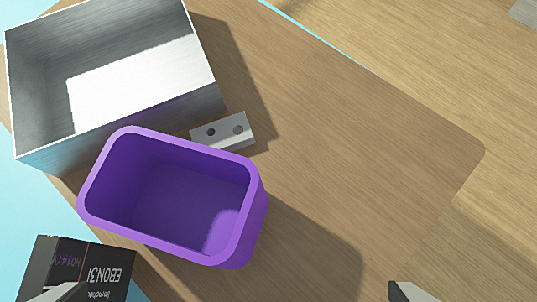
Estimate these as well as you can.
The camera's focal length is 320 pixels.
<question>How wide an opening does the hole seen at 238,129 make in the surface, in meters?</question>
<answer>0.011</answer>
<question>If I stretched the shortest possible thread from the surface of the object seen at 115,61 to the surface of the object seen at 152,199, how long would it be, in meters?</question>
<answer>0.026</answer>
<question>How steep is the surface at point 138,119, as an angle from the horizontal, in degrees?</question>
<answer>90</answer>
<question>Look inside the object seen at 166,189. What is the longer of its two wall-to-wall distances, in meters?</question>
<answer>0.116</answer>
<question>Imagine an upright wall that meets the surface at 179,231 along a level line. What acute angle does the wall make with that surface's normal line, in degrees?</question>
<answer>0</answer>
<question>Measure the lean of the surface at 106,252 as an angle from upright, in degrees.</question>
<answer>0</answer>
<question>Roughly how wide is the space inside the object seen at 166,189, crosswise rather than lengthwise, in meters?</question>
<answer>0.070</answer>
